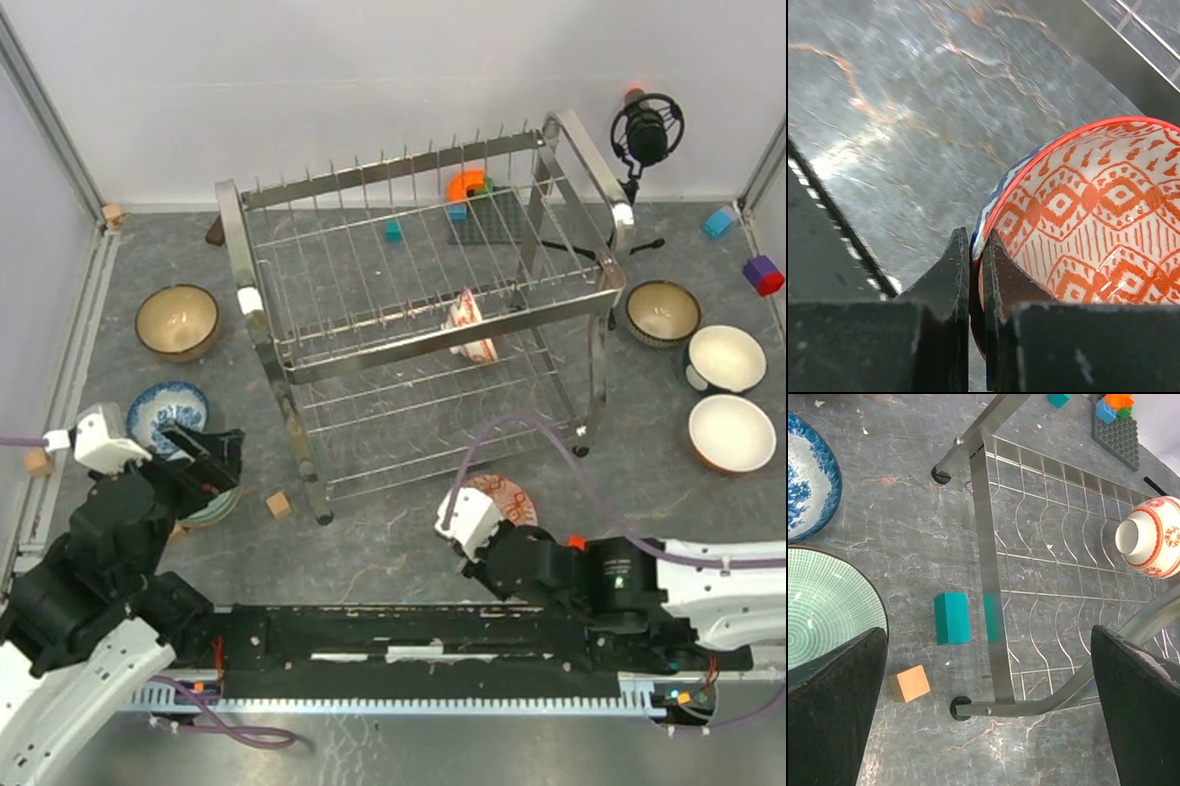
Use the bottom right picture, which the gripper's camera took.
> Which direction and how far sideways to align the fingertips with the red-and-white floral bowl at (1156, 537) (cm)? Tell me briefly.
About 21.4 centimeters to the right, I think.
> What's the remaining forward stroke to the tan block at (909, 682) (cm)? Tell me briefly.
5.2 centimeters ahead.
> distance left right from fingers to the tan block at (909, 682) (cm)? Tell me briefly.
6.9 centimeters to the left.
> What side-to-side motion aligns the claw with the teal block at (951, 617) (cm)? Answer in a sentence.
I'd say 3.6 centimeters to the left.
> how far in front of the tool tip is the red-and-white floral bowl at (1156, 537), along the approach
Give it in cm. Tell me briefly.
25.6 centimeters from the fingertips.
